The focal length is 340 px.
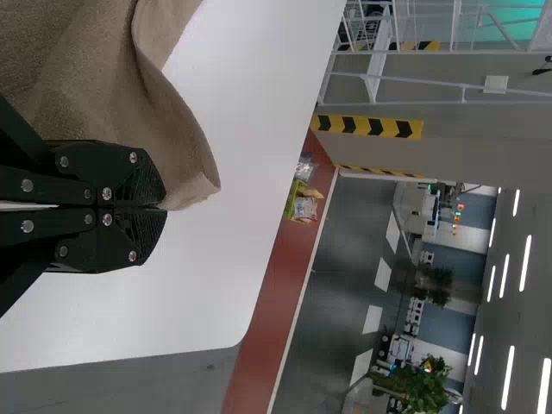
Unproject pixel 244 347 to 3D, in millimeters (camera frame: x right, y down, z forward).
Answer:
(-238, 961, 2282)

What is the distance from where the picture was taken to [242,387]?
2.36 meters

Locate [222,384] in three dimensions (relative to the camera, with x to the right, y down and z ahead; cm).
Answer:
(-36.2, 112.5, 211.1)

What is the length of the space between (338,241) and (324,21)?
332.4cm

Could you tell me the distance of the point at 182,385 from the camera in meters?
1.76

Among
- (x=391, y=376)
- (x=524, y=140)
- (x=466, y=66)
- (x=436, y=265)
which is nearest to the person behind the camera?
(x=524, y=140)

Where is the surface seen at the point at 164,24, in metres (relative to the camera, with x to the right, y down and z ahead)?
(-0.103, -0.161, 0.300)

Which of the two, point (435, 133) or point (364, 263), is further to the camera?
point (364, 263)

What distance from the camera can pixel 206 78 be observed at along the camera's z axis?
381 millimetres

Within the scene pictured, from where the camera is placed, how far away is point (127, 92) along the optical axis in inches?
10.68

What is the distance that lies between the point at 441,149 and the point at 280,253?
1330 mm

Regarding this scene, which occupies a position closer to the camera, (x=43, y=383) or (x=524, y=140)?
(x=43, y=383)

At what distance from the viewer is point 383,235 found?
6.21 metres

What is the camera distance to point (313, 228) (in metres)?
3.04

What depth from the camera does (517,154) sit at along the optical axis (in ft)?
6.83

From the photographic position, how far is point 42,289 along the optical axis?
0.26 metres

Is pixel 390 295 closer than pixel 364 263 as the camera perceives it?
No

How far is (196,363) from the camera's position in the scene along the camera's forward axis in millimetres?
1830

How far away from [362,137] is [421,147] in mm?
406

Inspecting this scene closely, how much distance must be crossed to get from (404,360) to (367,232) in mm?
5158

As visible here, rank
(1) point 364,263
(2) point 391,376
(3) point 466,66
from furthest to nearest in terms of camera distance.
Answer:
(2) point 391,376 → (1) point 364,263 → (3) point 466,66

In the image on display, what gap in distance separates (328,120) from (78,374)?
2.07m

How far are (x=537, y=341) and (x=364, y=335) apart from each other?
2.83 m
